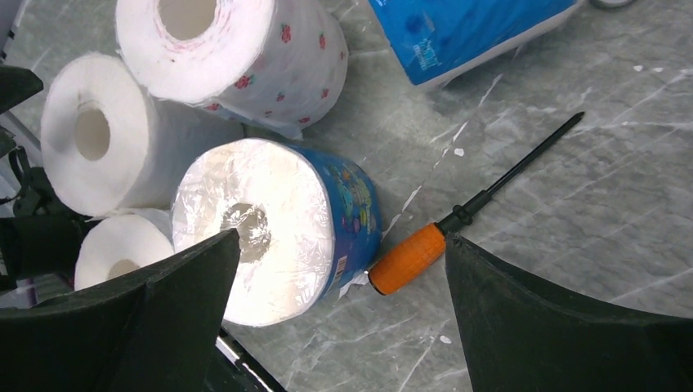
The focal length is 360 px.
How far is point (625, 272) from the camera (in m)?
0.231
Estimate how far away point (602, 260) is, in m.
0.235
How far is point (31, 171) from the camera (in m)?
0.400
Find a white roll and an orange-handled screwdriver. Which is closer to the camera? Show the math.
White roll: at (241, 57), depth ≈ 18.8 cm
Orange-handled screwdriver: at (412, 256), depth ≈ 25.1 cm
Comparison: 18.8 < 25.1
Closer: white roll
